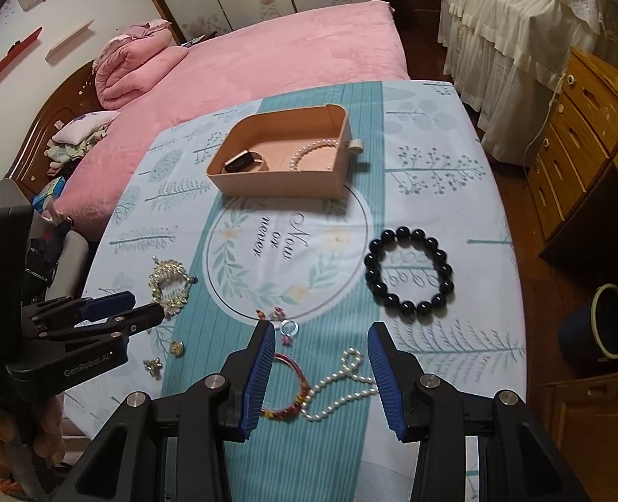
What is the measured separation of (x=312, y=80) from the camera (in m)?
0.71

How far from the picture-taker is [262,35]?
1.21m

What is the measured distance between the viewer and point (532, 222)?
2.789ft

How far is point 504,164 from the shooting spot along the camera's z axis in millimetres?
999

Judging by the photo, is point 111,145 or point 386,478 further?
point 111,145

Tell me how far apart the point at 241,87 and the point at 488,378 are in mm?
1033

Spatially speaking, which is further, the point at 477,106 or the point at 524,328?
the point at 477,106

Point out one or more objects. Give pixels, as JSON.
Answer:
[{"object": "small clear ring", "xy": [288, 327]}]

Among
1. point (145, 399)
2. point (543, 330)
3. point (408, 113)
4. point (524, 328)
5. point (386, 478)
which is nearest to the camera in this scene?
point (145, 399)

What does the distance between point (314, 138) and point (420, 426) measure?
0.38m

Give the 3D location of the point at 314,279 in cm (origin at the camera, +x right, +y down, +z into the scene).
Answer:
(0.5, 2.8, 27.3)

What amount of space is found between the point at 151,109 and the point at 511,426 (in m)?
1.54

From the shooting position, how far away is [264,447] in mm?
203

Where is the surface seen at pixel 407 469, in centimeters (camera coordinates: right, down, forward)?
(8.2, 18.5, 16.3)

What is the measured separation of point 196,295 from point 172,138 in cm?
42.0

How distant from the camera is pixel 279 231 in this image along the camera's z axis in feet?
1.02

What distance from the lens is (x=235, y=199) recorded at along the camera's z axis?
359 millimetres

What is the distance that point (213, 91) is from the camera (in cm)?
90.2
